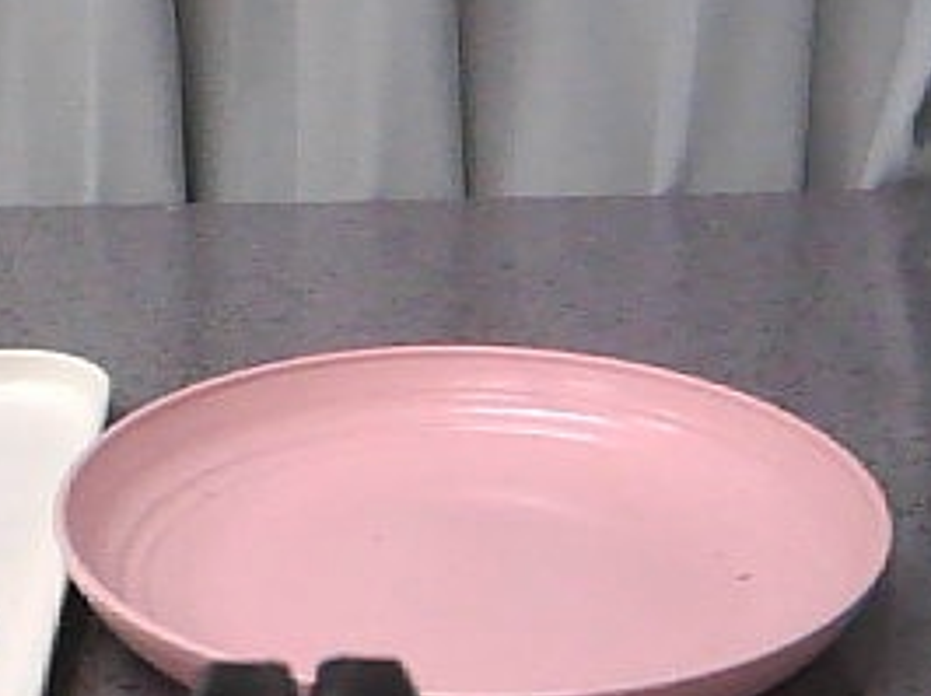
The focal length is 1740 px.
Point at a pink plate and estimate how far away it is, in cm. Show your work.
Location: (593, 547)
Edge pixels: (68, 549), (887, 549)
Span in the image = 887 - 68 = 819 px
Real span ~ 18.7 cm
Depth = focal length * real span / span in the image = 1740 * 18.7 / 819 = 39.7 cm
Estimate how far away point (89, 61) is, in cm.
78.5
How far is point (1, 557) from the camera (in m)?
0.44
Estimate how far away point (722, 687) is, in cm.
34.6
